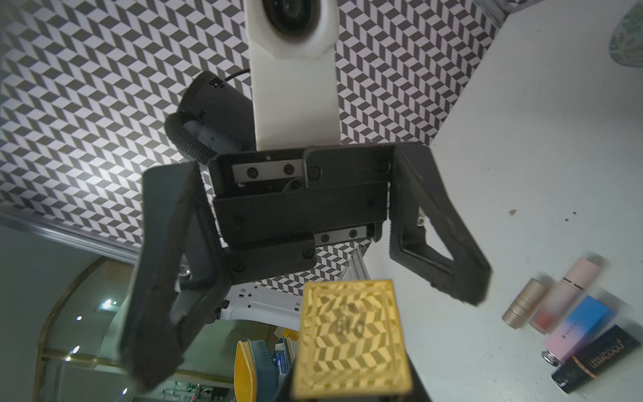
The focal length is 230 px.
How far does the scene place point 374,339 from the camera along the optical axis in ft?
0.203

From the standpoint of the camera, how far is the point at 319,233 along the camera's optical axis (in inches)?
5.53

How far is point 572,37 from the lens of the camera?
0.369 meters

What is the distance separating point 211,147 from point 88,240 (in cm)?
68.6

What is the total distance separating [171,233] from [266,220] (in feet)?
0.175

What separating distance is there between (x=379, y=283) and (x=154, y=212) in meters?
0.082

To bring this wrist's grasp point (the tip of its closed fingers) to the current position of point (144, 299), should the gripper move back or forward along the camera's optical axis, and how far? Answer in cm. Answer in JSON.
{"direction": "back", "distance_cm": 3.2}

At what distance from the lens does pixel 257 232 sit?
12.9 centimetres

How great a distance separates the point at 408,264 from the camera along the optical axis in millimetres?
133

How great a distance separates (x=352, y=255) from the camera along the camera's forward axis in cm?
73.4

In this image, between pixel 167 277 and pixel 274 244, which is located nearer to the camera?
pixel 167 277

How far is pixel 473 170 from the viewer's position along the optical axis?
43.8cm

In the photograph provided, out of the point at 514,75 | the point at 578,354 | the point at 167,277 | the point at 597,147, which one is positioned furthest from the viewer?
the point at 514,75

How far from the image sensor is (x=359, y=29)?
1.673 ft

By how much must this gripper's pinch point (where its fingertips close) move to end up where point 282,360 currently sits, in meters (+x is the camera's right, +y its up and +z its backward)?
(-0.168, -0.367, -0.572)

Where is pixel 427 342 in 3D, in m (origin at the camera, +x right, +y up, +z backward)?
(0.154, -0.212, -0.386)

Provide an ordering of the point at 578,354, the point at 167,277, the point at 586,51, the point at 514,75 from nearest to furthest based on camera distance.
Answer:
the point at 167,277
the point at 578,354
the point at 586,51
the point at 514,75

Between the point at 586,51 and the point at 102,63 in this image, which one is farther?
the point at 102,63

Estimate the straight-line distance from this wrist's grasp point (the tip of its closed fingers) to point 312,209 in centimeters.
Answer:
6.6

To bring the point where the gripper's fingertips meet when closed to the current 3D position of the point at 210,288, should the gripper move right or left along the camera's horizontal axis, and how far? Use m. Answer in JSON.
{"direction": "left", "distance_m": 0.068}

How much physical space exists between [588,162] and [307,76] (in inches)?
14.75

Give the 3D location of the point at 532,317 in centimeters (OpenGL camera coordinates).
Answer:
(23.3, -12.0, -26.8)

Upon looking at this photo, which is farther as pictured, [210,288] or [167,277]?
[210,288]

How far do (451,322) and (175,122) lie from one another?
43.0cm

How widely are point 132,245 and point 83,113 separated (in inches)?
12.46

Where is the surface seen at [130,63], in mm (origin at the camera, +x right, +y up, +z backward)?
(-431, 284, -466)

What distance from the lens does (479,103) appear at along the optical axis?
495 mm
